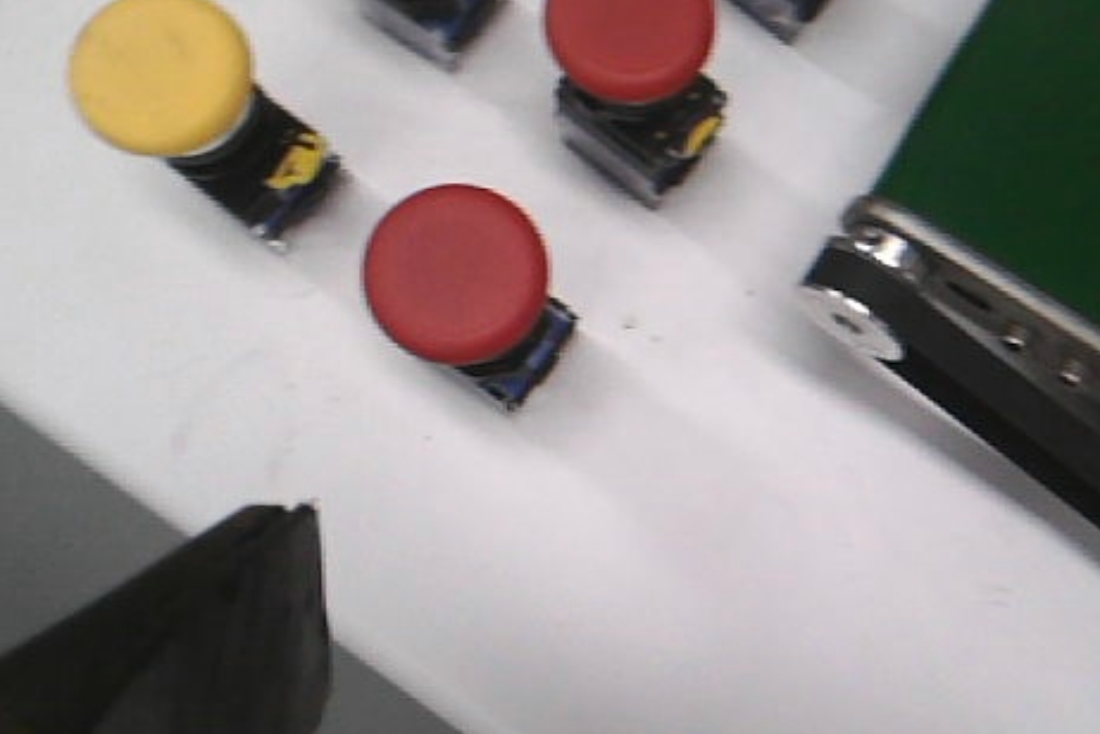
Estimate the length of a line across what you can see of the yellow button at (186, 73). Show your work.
Real span ≈ 3.6 cm
Endpoints: (70, 73), (251, 73)
Apparent span = 251 - 70 = 181 px
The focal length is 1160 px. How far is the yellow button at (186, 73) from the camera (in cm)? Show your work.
Distance from the camera = focal length × real span / apparent span = 1160 × 3.6 / 181 = 23.1 cm
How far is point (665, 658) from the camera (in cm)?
29.4
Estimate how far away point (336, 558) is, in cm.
29.7
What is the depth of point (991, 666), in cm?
29.8
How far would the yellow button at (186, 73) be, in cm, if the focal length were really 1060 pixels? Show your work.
Distance from the camera = focal length × real span / apparent span = 1060 × 3.6 / 181 = 21.1 cm
